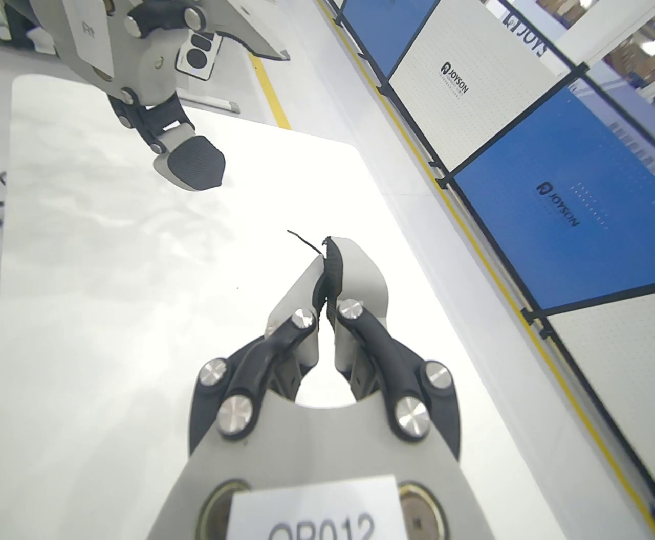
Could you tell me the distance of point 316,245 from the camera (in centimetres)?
39.5

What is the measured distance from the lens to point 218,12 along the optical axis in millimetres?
116

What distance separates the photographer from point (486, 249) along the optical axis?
6.610ft

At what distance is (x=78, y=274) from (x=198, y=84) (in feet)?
5.370

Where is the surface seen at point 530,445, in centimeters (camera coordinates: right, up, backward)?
(112.6, -105.9, -128.7)

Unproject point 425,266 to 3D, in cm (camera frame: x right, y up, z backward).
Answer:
(64.3, -5.4, -156.2)

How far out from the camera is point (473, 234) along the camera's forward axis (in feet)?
6.633

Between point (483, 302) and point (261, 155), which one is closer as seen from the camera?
point (261, 155)

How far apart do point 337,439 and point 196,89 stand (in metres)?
1.832

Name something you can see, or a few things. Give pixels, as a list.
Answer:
- zip tie (304, 241)

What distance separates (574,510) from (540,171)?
2.091 metres

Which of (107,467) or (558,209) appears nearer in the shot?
(107,467)

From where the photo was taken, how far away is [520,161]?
1.784m

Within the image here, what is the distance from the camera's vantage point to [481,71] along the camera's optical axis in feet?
6.086

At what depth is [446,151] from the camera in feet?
7.172

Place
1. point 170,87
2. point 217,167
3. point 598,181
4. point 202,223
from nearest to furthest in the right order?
1. point 170,87
2. point 217,167
3. point 202,223
4. point 598,181

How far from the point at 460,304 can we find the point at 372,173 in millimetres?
1126

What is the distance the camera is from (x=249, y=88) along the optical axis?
155.8cm
